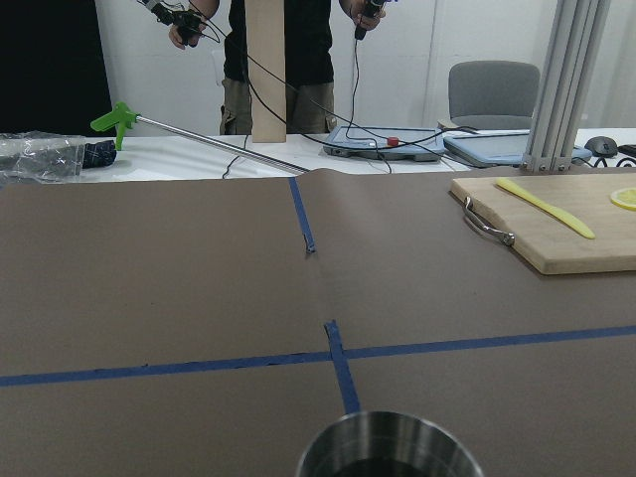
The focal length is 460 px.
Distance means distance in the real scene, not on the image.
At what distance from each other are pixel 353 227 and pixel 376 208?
6.4 cm

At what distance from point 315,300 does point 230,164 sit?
29.46 inches

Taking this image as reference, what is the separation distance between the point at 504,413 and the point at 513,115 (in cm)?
221.7

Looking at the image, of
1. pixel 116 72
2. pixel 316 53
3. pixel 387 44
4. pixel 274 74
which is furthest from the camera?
pixel 387 44

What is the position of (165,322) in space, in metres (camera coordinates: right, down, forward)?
(-0.121, 0.065, 0.367)

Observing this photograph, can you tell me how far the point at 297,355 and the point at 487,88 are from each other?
215.7 cm

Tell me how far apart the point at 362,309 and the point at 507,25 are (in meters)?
2.642

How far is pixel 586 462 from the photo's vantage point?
257 mm

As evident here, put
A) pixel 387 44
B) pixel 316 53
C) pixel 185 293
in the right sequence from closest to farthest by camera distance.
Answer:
1. pixel 185 293
2. pixel 316 53
3. pixel 387 44

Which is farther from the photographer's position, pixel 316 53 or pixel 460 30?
pixel 460 30

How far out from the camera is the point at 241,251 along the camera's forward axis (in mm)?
475

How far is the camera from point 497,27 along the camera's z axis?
2500mm

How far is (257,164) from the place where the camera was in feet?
3.545

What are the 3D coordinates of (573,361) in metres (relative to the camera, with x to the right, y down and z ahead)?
(0.184, 0.087, 0.332)

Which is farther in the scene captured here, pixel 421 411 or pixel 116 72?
pixel 116 72

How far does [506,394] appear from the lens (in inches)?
11.92

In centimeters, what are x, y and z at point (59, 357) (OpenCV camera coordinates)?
(-18.5, 8.3, 32.9)

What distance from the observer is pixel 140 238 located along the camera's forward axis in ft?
1.631

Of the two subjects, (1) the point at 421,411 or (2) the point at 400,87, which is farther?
(2) the point at 400,87

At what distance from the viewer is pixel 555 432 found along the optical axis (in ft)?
0.904

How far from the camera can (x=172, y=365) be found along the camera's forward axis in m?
0.324

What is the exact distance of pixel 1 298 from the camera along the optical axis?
393mm

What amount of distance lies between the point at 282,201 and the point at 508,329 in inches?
13.03
